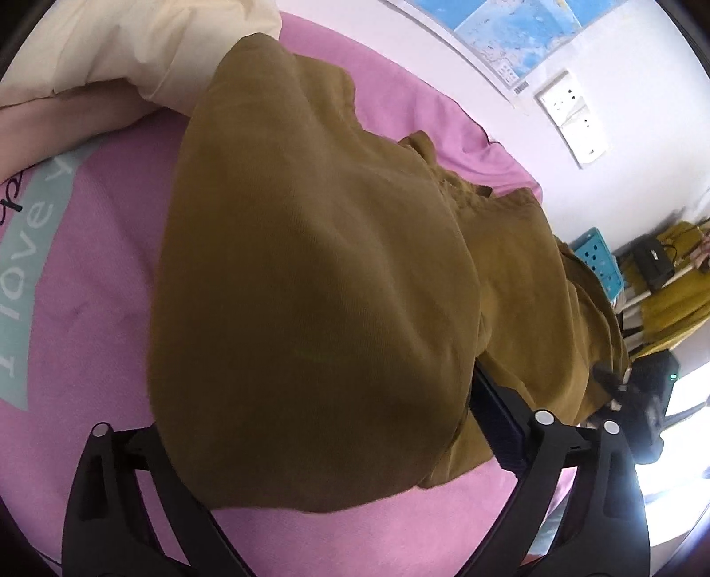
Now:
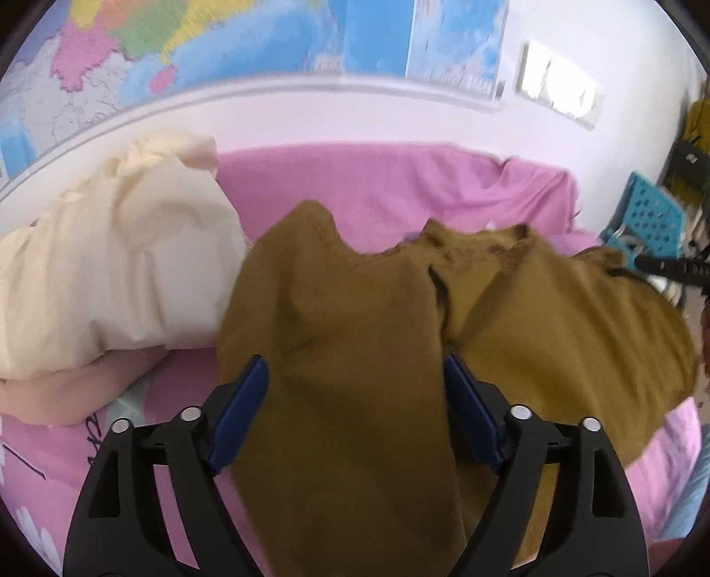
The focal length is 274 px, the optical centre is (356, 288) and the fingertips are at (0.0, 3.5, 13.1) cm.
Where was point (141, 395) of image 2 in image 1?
[83, 156]
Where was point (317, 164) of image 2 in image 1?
[339, 50]
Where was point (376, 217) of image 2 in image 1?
[363, 117]
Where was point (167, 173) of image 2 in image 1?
out of view
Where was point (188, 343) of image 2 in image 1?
[174, 99]
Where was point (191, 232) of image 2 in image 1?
[238, 14]
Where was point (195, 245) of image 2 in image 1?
[233, 25]
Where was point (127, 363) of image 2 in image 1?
[91, 114]
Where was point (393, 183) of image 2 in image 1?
[390, 101]
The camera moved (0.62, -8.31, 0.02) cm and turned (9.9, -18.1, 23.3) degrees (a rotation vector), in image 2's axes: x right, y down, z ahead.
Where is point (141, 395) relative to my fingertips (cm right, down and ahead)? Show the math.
Same point in image 1: (83, 156)
Lens distortion: too large to triangulate
Depth by eye ≈ 16.2 cm
Right of the camera ≈ -17.9 cm
Down from the camera ≈ 8.9 cm
From the fingertips = (right, down, depth) − fingertips = (-17.9, 8.9, 16.2) − (0.0, 3.5, 13.1) = (-17.9, 5.4, 3.1) cm
Between the fingers? no
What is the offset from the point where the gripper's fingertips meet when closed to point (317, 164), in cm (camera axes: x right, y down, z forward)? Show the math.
Same point in image 1: (339, 50)
Lens distortion: too large to triangulate
Depth by eye ≈ 29.0 cm
Right of the camera ≈ -4.4 cm
Down from the camera ≈ -14.3 cm
From the fingertips = (right, down, depth) − fingertips = (-4.4, -14.3, 29.0) − (0.0, 3.5, 13.1) = (-4.4, -17.8, 15.9) cm
Between the fingers? no
